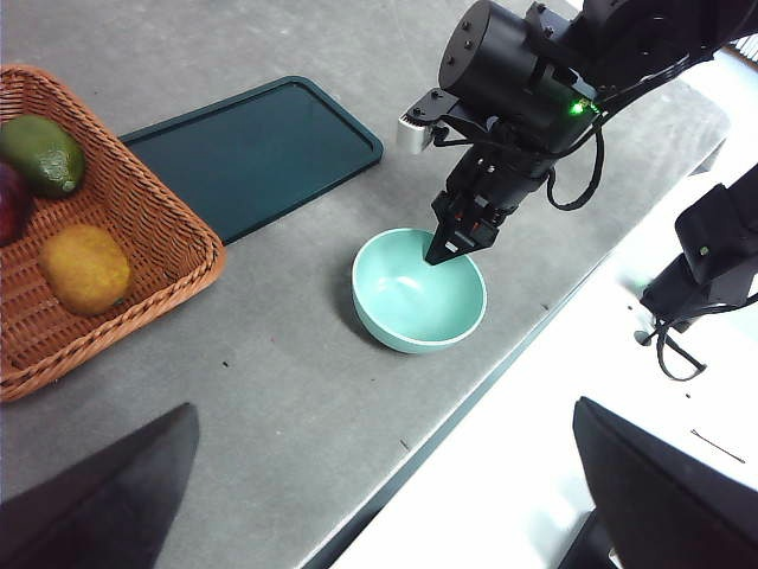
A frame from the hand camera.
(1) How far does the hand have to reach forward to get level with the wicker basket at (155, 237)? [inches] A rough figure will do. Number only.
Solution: 13
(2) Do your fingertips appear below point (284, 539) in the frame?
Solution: no
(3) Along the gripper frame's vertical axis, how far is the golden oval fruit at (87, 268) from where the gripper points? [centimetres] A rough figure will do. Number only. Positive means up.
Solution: -6
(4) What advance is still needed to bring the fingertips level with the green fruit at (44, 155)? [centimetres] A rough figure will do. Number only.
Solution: 34
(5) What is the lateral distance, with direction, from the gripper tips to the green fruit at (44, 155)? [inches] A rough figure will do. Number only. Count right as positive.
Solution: -11
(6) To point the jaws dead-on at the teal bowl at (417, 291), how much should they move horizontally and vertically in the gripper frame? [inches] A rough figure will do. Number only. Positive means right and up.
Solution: 1, -4
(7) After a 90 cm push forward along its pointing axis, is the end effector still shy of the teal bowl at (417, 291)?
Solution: no
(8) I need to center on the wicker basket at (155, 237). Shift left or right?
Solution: left
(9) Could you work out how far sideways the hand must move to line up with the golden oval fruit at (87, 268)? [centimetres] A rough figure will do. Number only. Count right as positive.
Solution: -22
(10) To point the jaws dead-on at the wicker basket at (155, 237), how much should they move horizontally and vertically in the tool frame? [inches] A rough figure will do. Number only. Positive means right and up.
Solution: -8, -2
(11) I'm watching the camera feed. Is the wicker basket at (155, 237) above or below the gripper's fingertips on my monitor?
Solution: above
